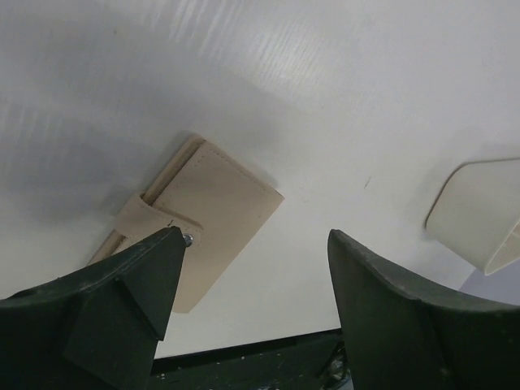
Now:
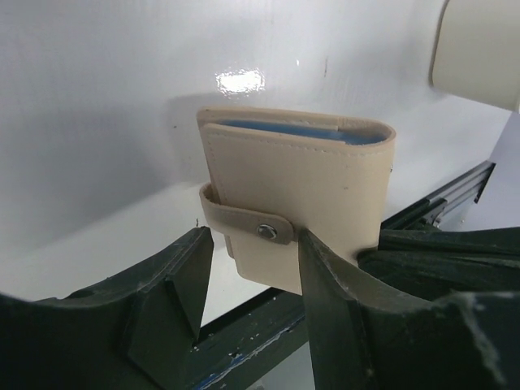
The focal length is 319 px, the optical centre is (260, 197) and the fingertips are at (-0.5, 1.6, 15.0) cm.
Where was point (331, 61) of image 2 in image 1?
[372, 180]
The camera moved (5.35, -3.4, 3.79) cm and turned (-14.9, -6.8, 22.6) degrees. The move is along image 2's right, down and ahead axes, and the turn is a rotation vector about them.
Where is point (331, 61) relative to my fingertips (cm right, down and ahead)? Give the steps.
Same point in image 1: (372, 180)
Lens distortion: small
Without the rotation = (372, 180) rotated by (14.9, 6.8, -22.6) degrees = (391, 36)
Disparity in x = 391 - 331 = 60 px
Pixels from centre = 391 - 260 = 131 px
Depth = (focal length * move right - pixels from centre * move ahead) / disparity = (319 * 5.35 - 131 * 3.79) / 60 = (1706.65 - 496.49) / 60 = 1210.16 / 60 = 20.2 cm
Right of the camera ~ 4.5 cm
Down from the camera ~ -8.8 cm
From the fingertips = (right, down, depth) - fingertips = (4.5, -8.8, 20.2) - (-0.5, 1.6, 15.0) = (5.0, -10.4, 5.2) cm
Is that point where the fingertips would close? no
